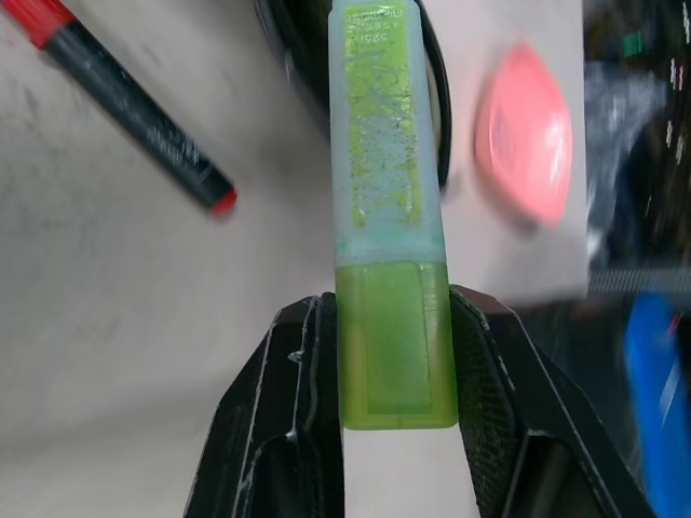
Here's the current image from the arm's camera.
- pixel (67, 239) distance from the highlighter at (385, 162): 134 millimetres.
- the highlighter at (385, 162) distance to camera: 96 millimetres.
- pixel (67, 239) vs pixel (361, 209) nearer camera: Pixel (361, 209).
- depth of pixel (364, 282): 88 millimetres.
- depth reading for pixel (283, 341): 74 millimetres.
